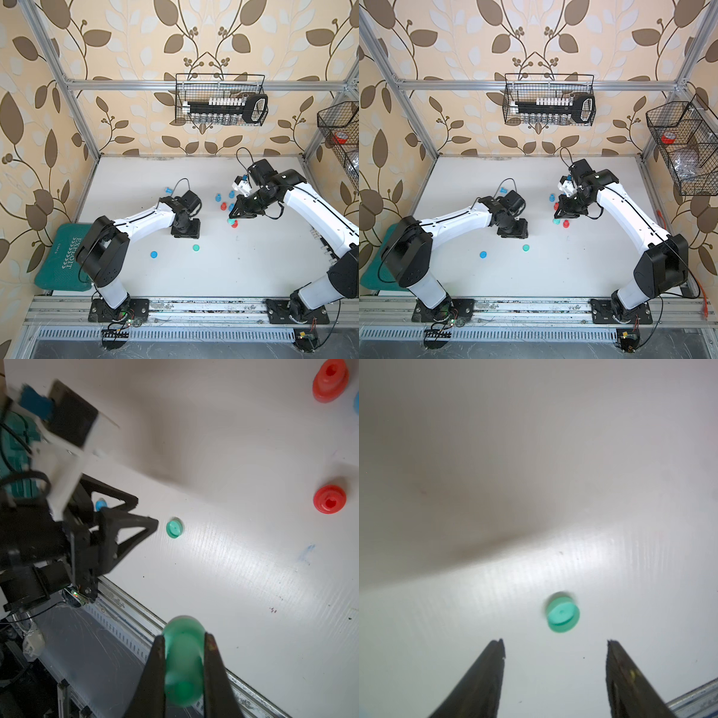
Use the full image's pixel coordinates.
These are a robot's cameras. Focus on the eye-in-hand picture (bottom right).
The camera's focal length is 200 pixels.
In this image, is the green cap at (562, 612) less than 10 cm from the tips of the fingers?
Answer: yes
